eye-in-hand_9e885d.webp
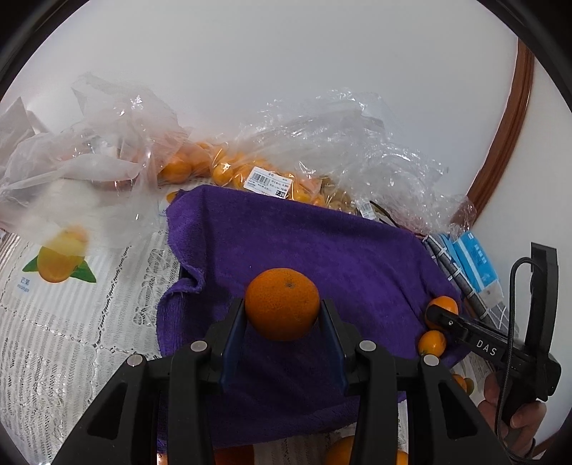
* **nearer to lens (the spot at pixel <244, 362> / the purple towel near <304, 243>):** spot at pixel <244, 362>
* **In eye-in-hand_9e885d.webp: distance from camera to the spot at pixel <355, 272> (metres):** 0.24
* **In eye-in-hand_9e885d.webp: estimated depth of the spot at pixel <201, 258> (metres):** 0.15
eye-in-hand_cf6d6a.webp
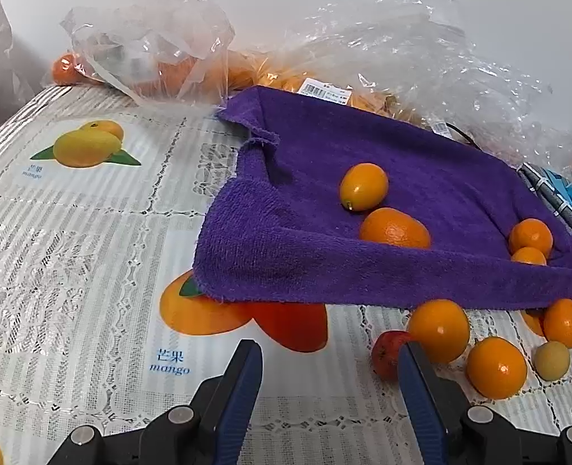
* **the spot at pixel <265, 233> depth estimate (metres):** 0.15
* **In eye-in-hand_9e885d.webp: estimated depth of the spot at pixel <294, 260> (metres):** 0.22
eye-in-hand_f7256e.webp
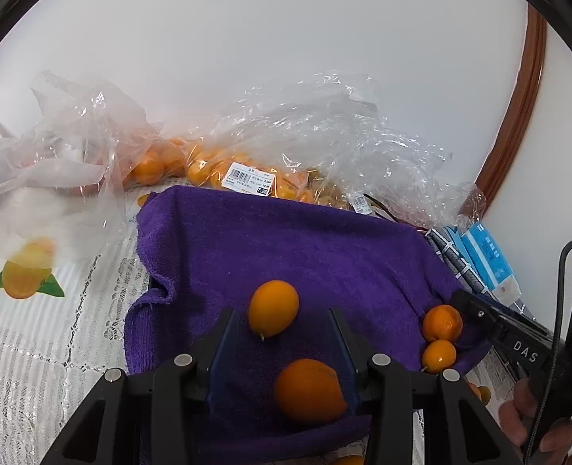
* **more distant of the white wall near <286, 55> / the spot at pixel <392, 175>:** spot at pixel <392, 175>
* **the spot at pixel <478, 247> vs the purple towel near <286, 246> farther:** spot at pixel <478, 247>
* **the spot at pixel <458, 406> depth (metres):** 0.05
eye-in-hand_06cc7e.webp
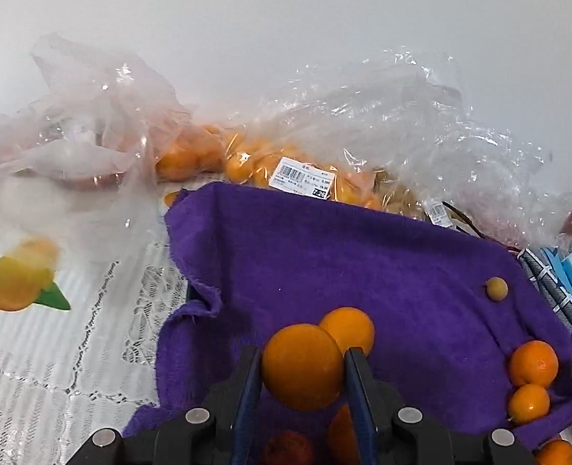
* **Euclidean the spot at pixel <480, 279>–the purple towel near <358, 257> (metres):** 0.15
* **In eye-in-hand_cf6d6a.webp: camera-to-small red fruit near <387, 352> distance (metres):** 0.14
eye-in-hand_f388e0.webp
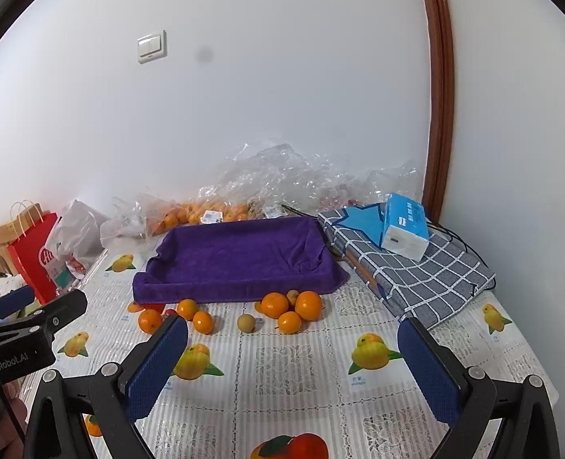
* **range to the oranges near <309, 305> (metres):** 0.34
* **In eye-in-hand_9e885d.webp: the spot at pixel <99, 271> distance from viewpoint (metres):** 0.13
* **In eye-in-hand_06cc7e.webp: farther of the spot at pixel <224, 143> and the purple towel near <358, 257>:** spot at pixel <224, 143>
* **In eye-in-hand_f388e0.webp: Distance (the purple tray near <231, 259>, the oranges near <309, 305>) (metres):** 0.21
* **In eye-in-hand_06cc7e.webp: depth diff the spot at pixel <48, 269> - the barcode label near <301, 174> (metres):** -0.15
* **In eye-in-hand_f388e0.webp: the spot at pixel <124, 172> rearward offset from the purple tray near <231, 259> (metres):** 0.16
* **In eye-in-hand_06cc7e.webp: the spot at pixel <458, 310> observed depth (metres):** 0.24
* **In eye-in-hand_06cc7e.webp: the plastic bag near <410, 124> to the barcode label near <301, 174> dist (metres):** 0.17
